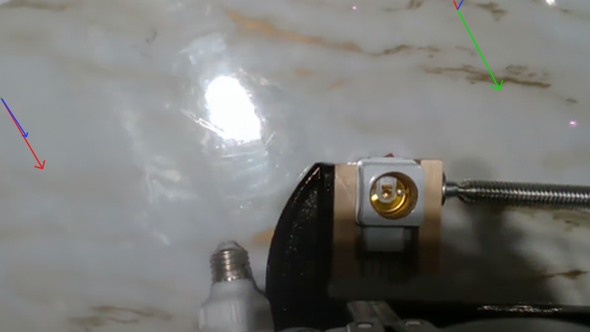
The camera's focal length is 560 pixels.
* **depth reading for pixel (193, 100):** 39 centimetres
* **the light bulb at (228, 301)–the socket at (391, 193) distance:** 13 centimetres
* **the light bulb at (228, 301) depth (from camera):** 35 centimetres
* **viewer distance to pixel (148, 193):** 38 centimetres
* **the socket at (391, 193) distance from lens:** 37 centimetres
